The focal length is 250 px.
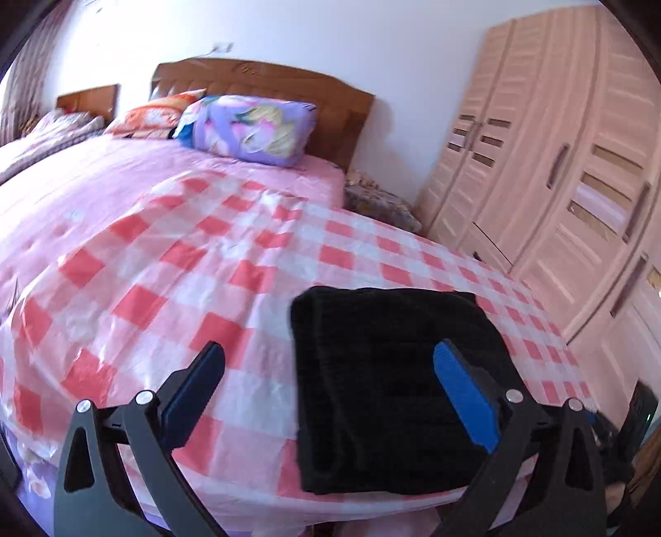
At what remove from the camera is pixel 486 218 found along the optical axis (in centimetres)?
105.3

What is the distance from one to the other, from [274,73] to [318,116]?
18.87 inches

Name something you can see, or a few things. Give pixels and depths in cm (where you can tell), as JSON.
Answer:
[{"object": "wooden headboard", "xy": [265, 79], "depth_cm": 135.7}, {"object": "tall light wardrobe", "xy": [558, 174]}, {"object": "black pants", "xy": [388, 388]}, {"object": "pink-and-white checked cover", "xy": [165, 289], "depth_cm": 27.4}]

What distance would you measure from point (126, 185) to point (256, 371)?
78.6 centimetres

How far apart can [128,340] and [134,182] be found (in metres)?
0.717

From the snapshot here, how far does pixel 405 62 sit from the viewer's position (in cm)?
131.9

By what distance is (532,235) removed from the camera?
74.2cm

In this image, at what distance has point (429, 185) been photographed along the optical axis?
5.778 ft

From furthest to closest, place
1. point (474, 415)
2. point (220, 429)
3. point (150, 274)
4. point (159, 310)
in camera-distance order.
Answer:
point (150, 274)
point (159, 310)
point (220, 429)
point (474, 415)

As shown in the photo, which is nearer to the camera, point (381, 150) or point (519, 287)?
point (519, 287)

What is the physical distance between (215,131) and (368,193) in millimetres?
1057

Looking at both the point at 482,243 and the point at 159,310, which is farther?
the point at 482,243

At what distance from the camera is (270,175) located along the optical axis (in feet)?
3.386

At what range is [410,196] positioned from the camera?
1.927 m

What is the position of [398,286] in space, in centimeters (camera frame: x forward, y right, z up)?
(43.7, 12.1, -2.3)

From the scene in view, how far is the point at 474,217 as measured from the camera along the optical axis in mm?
1150

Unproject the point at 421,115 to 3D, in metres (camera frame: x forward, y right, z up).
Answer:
(1.545, 0.685, 1.170)

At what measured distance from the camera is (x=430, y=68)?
1320 millimetres
